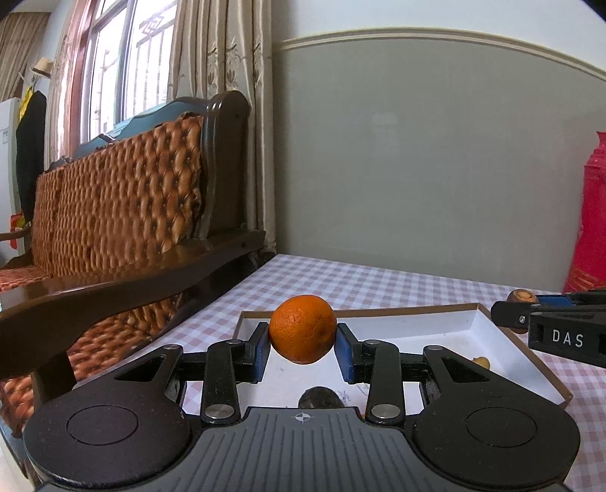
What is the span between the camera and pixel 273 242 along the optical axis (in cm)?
70.4

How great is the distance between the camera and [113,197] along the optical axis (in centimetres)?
67.4

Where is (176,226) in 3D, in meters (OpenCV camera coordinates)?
(-0.267, -0.074, 0.557)

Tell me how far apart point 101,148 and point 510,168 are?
120.7cm

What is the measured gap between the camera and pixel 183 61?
0.592 m

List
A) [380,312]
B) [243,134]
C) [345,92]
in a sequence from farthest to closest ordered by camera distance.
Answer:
1. [243,134]
2. [345,92]
3. [380,312]

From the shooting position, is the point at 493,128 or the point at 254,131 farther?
the point at 254,131

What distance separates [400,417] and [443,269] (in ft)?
1.982

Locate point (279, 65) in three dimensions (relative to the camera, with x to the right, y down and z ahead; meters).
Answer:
(-0.058, -0.497, 0.592)

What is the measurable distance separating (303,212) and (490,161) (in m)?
0.457

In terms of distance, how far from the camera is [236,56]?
0.557 m

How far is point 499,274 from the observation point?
0.529m

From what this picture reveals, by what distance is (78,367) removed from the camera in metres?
0.418

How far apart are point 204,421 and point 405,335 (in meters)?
0.338

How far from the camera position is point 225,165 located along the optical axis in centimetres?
57.7

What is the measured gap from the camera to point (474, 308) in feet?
1.124

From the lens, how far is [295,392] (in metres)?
0.268

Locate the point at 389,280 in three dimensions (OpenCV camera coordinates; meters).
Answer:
(0.171, 0.038, 0.541)

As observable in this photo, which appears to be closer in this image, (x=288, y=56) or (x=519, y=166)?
(x=519, y=166)

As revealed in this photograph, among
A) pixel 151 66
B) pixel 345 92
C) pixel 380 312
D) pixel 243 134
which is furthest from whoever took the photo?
pixel 151 66

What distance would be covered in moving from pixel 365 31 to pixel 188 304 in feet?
2.413

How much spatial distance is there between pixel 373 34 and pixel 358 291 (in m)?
0.579

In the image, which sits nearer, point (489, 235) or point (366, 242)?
point (489, 235)
